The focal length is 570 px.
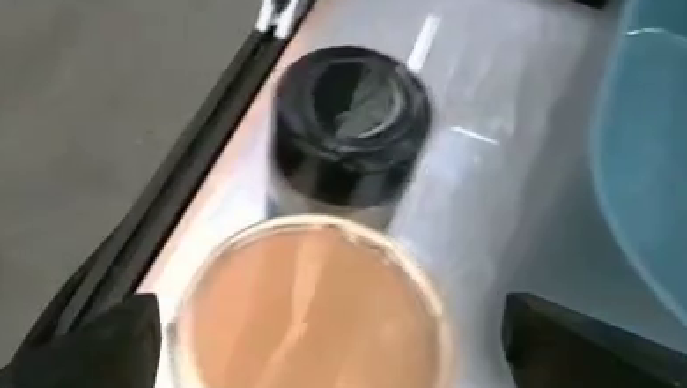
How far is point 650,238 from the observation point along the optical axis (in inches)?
10.89

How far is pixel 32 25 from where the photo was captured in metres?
1.442

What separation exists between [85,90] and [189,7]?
1.269 feet

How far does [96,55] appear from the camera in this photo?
141.3 centimetres

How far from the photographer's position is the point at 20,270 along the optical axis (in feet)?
3.587

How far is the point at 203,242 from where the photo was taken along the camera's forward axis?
9.62 inches

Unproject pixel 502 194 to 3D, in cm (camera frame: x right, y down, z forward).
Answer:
(7.4, 0.1, 28.1)

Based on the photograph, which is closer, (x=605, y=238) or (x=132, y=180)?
(x=605, y=238)

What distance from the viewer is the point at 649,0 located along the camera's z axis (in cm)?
32.6

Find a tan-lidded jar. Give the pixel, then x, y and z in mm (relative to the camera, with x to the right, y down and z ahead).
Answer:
(312, 348), at (-7, 35, 127)

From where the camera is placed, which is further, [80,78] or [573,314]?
[80,78]

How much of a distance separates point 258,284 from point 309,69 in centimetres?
6.3

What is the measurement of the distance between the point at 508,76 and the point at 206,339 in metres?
0.249

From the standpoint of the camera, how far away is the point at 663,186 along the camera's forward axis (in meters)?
0.294

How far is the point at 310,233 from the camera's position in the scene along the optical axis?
0.457ft

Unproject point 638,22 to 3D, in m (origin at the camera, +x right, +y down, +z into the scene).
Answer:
(0.162, -0.095, 0.337)

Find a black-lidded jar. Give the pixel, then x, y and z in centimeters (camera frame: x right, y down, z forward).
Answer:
(347,126), at (0.1, -1.8, 15.2)

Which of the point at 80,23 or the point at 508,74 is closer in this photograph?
the point at 508,74

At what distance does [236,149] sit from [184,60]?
127.1 cm
